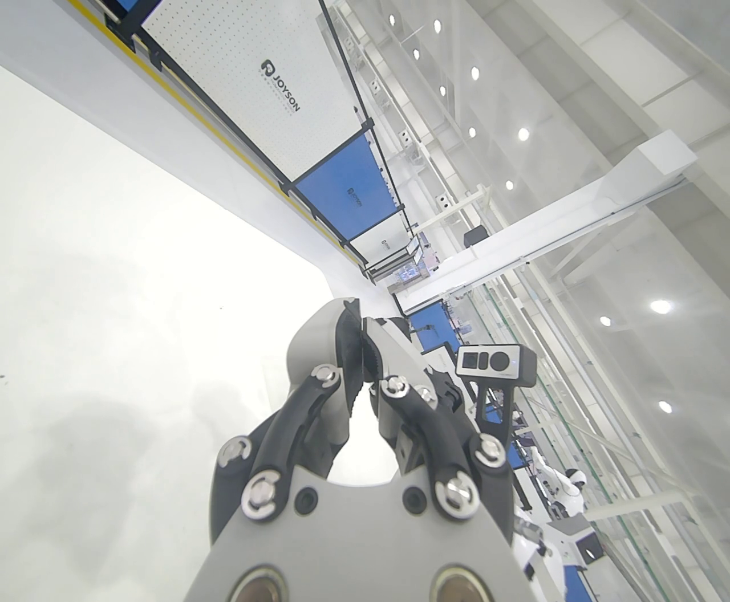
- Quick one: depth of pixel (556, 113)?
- Looks like 276 centimeters.
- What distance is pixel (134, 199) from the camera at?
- It's roughly 28 centimeters from the lens.
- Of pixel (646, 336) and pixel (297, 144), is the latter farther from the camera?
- No.
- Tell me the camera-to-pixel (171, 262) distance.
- Around 29 centimeters.
